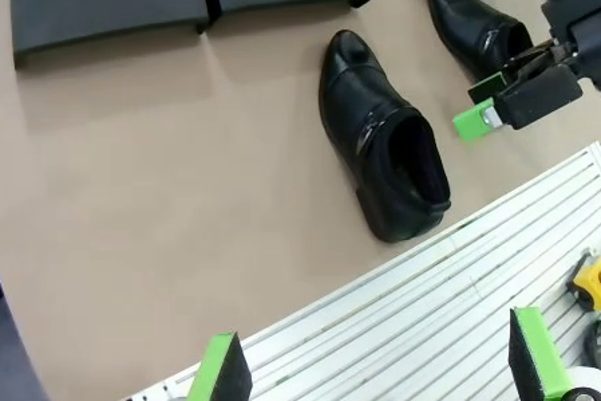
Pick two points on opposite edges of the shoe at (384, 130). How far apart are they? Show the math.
Real size ≈ 10.5 cm
Edge pixels: (338, 152), (420, 114)
Apparent size = √((420 - 338)² + (152 - 114)²) = 90 px
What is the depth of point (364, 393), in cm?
63.4
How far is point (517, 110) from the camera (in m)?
0.347
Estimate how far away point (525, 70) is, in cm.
36.4
